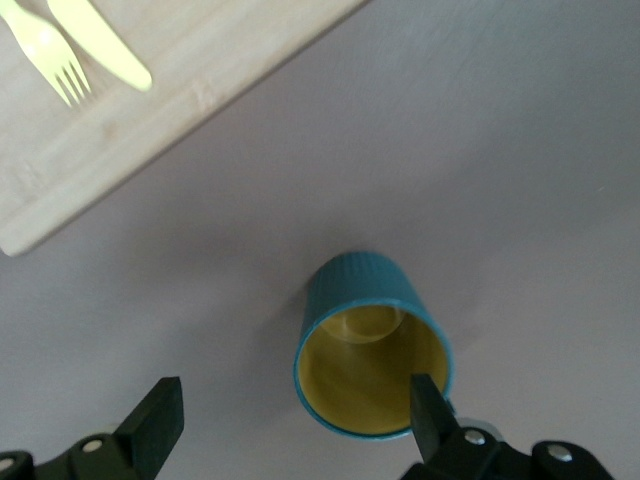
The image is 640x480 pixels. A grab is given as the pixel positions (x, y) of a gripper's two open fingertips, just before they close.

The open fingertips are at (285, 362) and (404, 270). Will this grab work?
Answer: Yes

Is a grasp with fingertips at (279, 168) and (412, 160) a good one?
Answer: No

